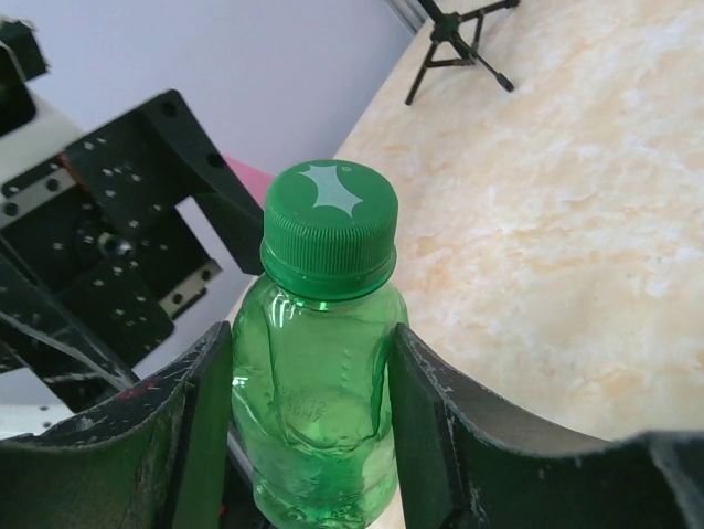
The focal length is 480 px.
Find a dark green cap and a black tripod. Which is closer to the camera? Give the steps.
Dark green cap: at (332, 203), depth: about 10.3 cm
Black tripod: at (446, 31), depth: about 57.4 cm
Compare the depths: 10.3 < 57.4
Closer: dark green cap
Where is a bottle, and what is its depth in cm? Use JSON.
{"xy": [322, 308], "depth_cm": 11.4}
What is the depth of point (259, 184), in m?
0.50
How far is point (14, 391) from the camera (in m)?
0.66
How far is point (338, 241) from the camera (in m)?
0.10
